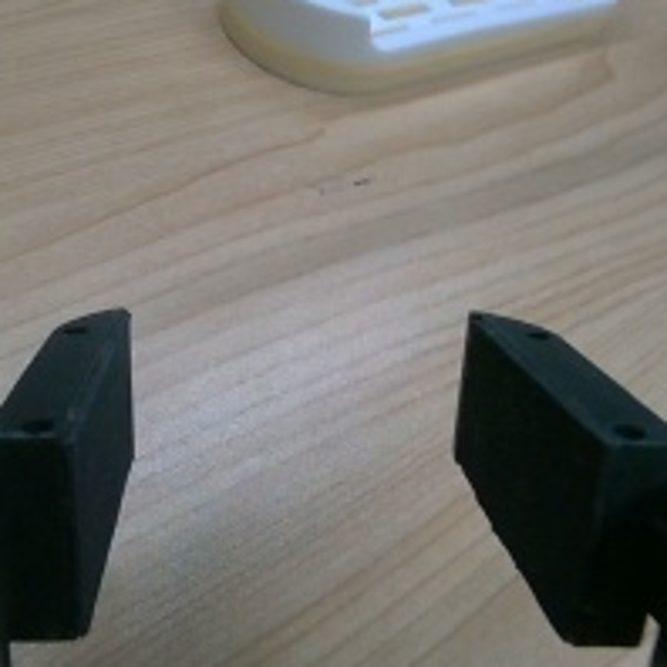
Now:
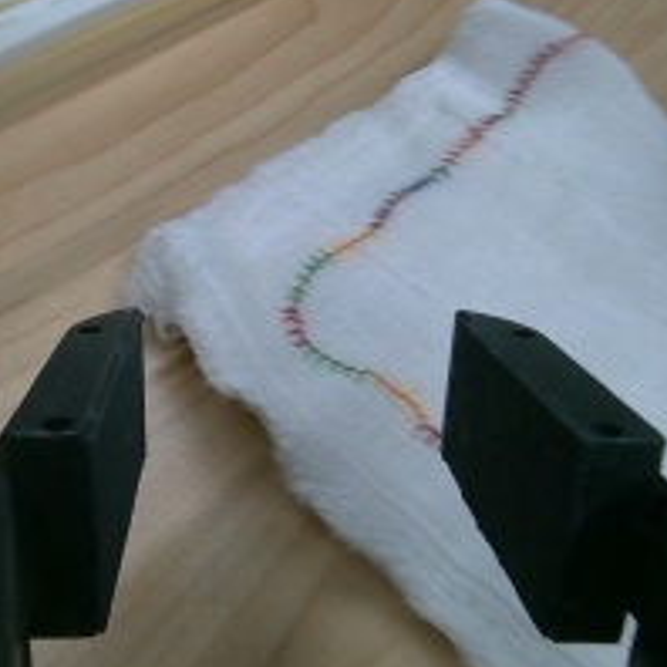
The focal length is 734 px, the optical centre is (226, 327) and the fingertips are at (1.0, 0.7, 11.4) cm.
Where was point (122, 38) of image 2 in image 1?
[472, 60]
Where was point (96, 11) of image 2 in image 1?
[467, 33]
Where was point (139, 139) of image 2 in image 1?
[491, 138]
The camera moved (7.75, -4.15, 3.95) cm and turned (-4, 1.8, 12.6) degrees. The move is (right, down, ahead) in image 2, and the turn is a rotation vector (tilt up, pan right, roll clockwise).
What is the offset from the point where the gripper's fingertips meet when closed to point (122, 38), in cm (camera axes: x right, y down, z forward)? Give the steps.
In image 1: (472, 60)
Lens distortion: small
Without the rotation = (472, 60) rotated by (4, -1.8, -12.6) degrees = (383, -43)
Disparity in x = 383 - 122 = 261 px
Pixels from centre = 383 - 226 = 157 px
Depth = (focal length × move right - pixels from centre × move ahead) / disparity = (734 × 7.75 - 157 × 3.95) / 261 = (5688.5 - 620.15) / 261 = 5068.35 / 261 = 19.4 cm
Right of the camera = (x - centre x) × depth / focal length = (122 - 226) × 19.4 / 734 = -2.7 cm
Down from the camera = (y - centre y) × depth / focal length = (38 - 327) × 19.4 / 734 = -7.6 cm
Offset = (right, down, depth) - fingertips = (-2.7, -7.6, 19.4) - (1.0, 0.7, 11.4) = (-3.7, -8.3, 8.0) cm
Between the fingers? no
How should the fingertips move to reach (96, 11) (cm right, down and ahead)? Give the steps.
In image 1: (467, 33)
Lens distortion: small
Without the rotation = (467, 33) rotated by (4, -1.8, -12.6) degrees = (372, -70)
Disparity in x = 372 - 96 = 276 px
Pixels from centre = 372 - 226 = 146 px
Depth = (focal length × move right - pixels from centre × move ahead) / disparity = (734 × 7.75 - 146 × 3.95) / 276 = (5688.5 - 576.7) / 276 = 5111.8 / 276 = 18.5 cm
Right of the camera = (x - centre x) × depth / focal length = (96 - 226) × 18.5 / 734 = -3.3 cm
Down from the camera = (y - centre y) × depth / focal length = (11 - 327) × 18.5 / 734 = -8.0 cm
Offset = (right, down, depth) - fingertips = (-3.3, -8.0, 18.5) - (1.0, 0.7, 11.4) = (-4.3, -8.7, 7.1) cm
Between the fingers? no
